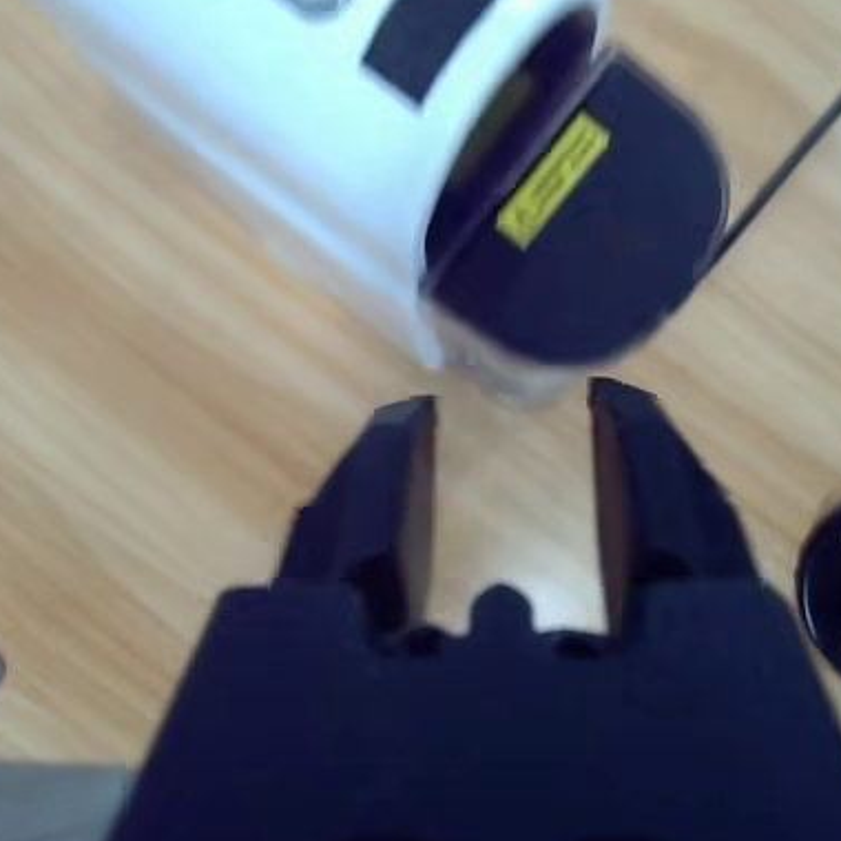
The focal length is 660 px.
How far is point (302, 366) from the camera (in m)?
0.374
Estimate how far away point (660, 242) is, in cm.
21.4
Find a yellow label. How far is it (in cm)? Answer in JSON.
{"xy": [572, 158], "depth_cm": 21.4}
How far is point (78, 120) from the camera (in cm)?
37.9
